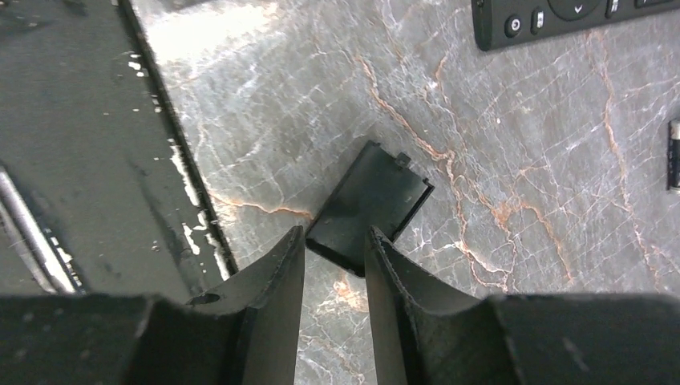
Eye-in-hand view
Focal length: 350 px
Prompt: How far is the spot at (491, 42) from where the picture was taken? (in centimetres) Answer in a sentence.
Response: The depth of the spot at (491, 42) is 14.4cm.

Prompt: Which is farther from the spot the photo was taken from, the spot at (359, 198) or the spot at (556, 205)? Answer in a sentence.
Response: Of the spot at (359, 198) and the spot at (556, 205), the camera is farther from the spot at (556, 205).

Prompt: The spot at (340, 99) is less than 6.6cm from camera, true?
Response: No.

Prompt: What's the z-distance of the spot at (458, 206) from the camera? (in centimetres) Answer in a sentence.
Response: The spot at (458, 206) lies at roughly 17.4cm from the camera.

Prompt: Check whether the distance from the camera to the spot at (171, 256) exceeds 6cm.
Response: Yes.

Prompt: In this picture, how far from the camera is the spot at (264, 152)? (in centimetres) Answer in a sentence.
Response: As far as I can tell, the spot at (264, 152) is 14.9cm from the camera.

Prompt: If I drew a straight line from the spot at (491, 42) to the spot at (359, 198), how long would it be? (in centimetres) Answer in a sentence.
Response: Measured in 3D, the distance from the spot at (491, 42) to the spot at (359, 198) is 8.7cm.

